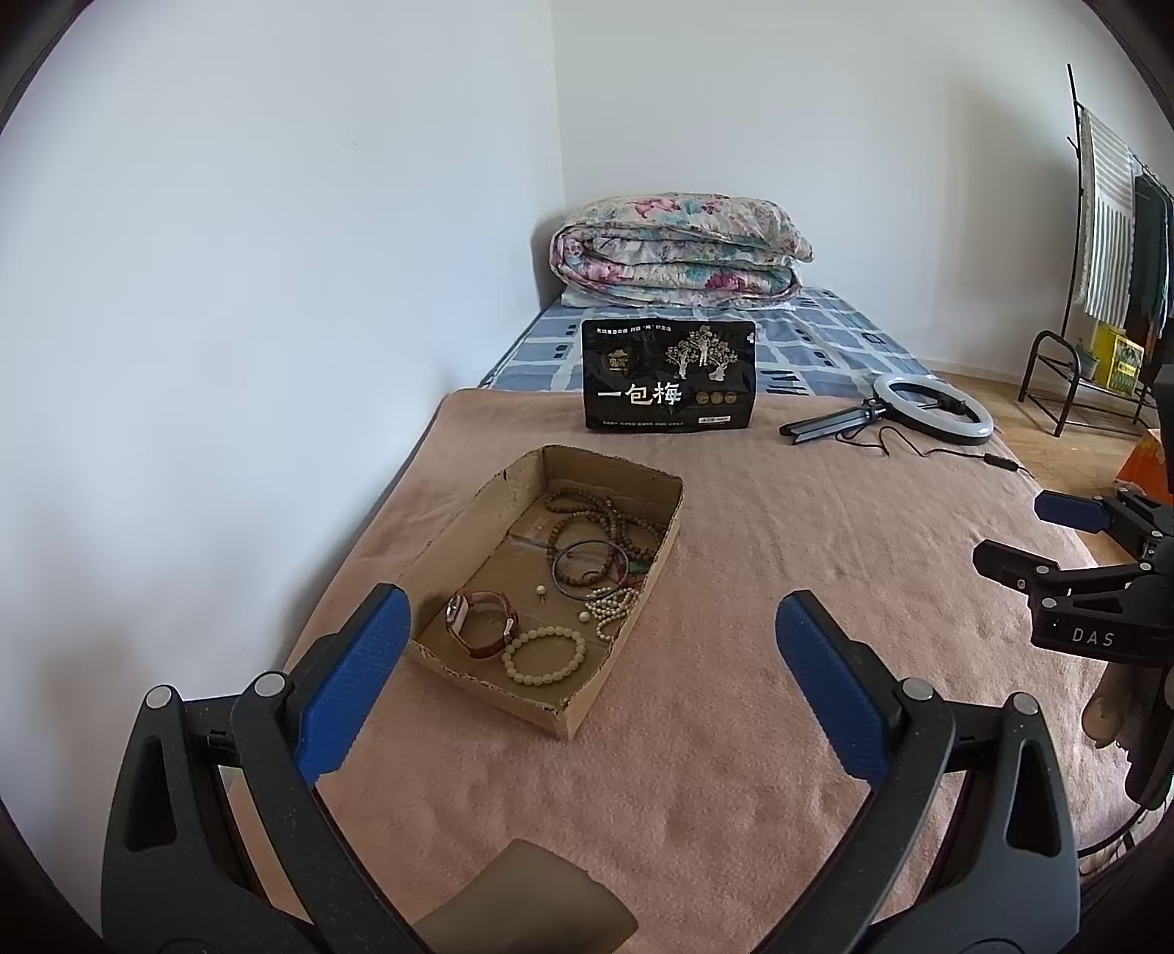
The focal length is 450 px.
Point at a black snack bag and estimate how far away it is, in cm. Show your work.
Position in the image: (650, 372)
Endpoints: (668, 319), (668, 430)
Span in pixels = 430 − 319 = 111 px
True span ≈ 14.7 cm
Distance = focal length × true span / span in pixels = 450 × 14.7 / 111 = 59.6 cm
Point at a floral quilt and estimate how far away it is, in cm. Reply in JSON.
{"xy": [698, 249], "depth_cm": 110.3}
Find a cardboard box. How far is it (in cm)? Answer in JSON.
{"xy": [495, 544], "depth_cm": 43.2}
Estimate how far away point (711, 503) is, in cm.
48.1
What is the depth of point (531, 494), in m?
0.481
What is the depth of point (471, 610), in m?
0.368
